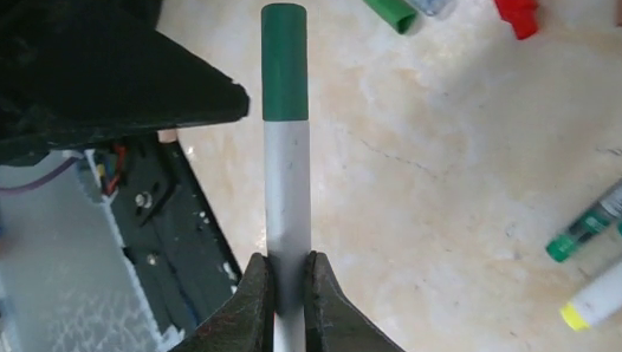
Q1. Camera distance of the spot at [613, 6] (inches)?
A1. about 7.6 in

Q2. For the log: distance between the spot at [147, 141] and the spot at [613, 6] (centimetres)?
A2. about 33.0 cm

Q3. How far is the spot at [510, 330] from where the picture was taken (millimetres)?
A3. about 227 mm

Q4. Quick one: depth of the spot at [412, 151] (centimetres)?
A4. about 25.6 cm

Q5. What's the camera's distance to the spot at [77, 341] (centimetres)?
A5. about 54.0 cm

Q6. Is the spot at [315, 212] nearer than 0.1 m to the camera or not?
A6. no

